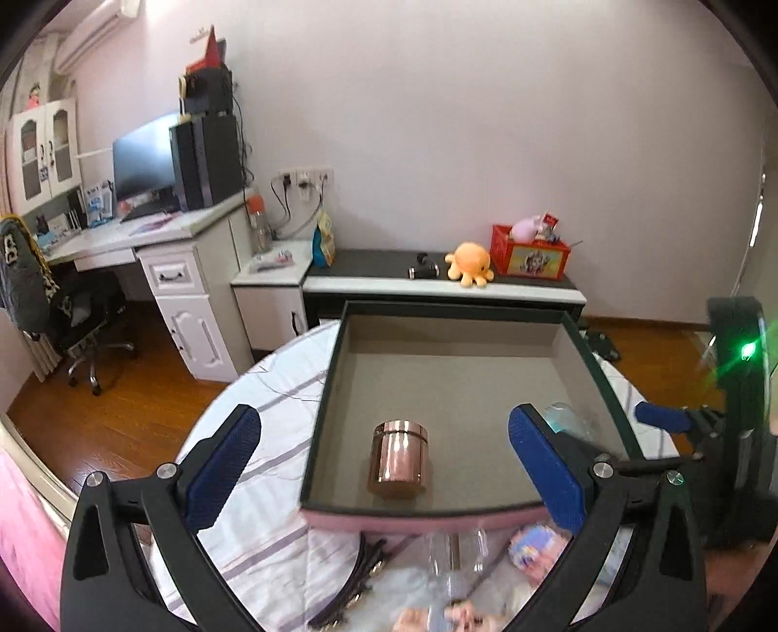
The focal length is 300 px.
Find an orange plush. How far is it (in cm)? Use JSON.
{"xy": [469, 265], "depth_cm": 110.3}
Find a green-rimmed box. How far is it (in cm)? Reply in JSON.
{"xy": [452, 309], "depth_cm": 34.9}
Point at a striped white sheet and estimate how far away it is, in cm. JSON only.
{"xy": [263, 486], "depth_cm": 21.5}
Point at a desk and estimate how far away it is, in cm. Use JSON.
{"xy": [148, 237], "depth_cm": 78.9}
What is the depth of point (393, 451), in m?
0.204
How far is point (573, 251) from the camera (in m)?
1.333
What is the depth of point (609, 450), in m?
0.210
